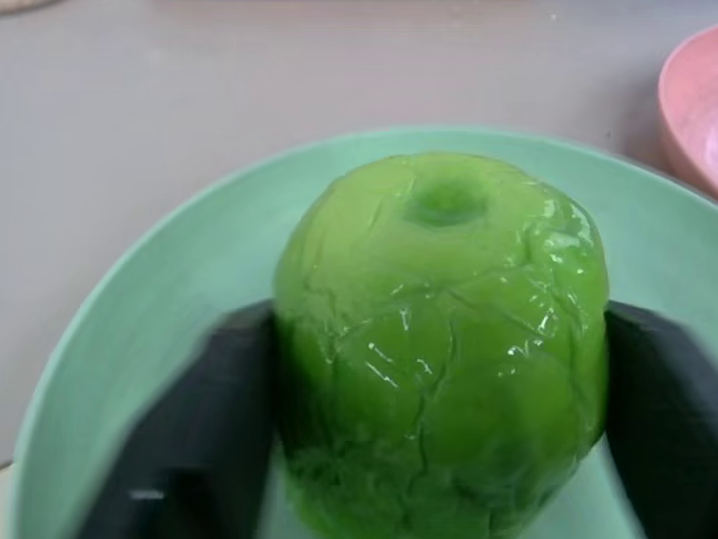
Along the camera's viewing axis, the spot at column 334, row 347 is 7.8 centimetres out.
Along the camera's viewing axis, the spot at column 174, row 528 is 6.8 centimetres out.
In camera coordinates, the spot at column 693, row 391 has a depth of 6.7 centimetres.
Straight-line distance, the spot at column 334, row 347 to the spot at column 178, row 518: 2.9 centimetres.
